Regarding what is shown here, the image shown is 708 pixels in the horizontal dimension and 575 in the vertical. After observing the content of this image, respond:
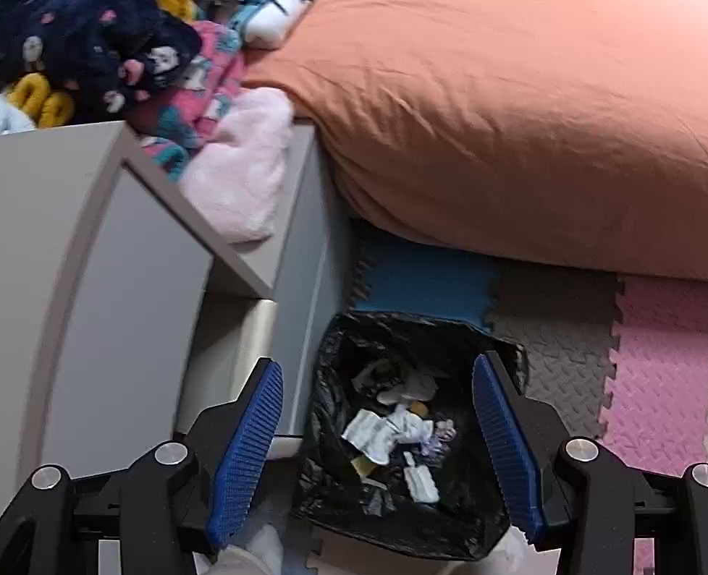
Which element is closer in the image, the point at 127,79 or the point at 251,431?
the point at 251,431

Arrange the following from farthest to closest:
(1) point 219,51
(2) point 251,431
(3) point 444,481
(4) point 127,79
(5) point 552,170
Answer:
(3) point 444,481 > (5) point 552,170 > (1) point 219,51 > (4) point 127,79 > (2) point 251,431

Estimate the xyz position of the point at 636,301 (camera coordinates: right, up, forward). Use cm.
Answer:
(63.0, -4.3, 85.4)

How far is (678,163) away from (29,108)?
0.89 meters

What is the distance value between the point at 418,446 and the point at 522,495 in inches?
31.34

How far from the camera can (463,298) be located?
0.93 metres

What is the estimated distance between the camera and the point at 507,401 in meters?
0.10

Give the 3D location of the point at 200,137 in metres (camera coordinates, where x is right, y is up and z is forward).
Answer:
(-0.205, 0.196, 0.543)

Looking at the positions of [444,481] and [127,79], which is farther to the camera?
[444,481]

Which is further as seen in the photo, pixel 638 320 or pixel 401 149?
pixel 638 320

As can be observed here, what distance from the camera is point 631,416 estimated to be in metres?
0.78

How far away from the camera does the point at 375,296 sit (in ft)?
3.15

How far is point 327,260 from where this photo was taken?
2.598ft

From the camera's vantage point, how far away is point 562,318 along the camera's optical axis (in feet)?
2.87

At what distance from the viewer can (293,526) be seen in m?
0.83

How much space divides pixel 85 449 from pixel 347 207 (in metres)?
0.72

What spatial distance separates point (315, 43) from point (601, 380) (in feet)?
2.76

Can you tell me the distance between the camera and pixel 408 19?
61.2 centimetres

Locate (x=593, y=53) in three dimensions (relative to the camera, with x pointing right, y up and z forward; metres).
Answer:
(0.376, 0.366, 0.558)

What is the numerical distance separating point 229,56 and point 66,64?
0.812ft

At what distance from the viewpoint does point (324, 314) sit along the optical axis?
2.635 feet

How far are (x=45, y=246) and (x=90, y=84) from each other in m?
0.29

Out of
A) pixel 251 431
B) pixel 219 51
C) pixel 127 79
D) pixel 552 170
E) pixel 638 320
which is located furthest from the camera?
pixel 638 320
